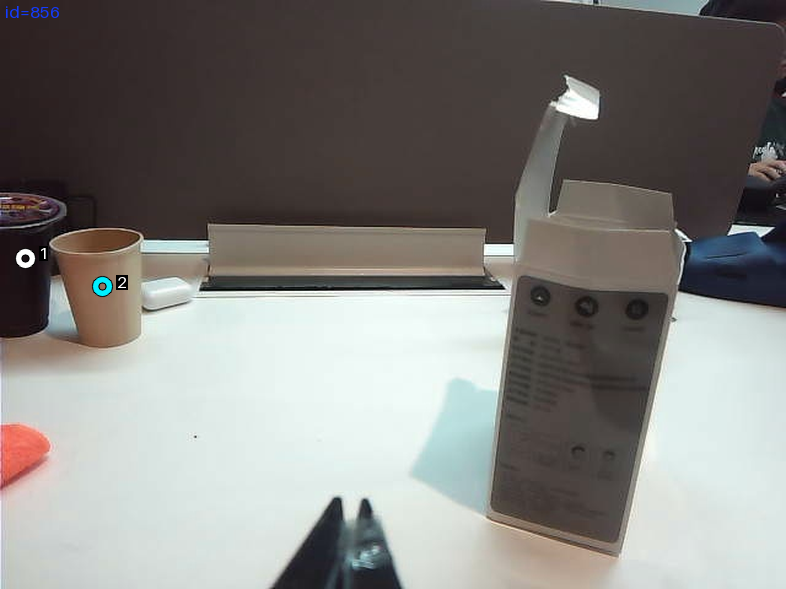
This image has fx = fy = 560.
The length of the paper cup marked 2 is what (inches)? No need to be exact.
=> about 4 inches
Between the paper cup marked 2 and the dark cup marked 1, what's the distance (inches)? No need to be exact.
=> about 3 inches
